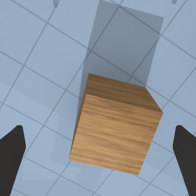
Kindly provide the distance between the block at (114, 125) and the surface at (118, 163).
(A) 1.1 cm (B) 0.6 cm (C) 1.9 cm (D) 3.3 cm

(D)

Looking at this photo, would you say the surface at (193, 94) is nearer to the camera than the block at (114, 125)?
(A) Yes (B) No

(B)

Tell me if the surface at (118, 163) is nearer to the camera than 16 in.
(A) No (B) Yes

(B)

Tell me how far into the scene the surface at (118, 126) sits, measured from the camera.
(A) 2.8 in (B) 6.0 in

(B)

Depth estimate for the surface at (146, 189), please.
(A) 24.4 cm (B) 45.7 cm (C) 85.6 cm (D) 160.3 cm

(A)

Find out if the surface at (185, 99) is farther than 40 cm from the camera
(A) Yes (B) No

(B)

